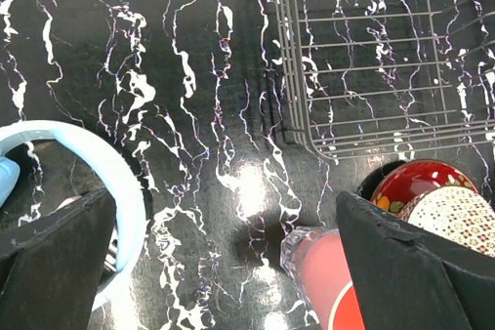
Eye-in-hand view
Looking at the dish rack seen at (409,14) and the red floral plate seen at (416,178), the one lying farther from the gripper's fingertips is the dish rack.
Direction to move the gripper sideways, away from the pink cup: left.
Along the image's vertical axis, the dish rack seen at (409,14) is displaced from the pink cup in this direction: up.
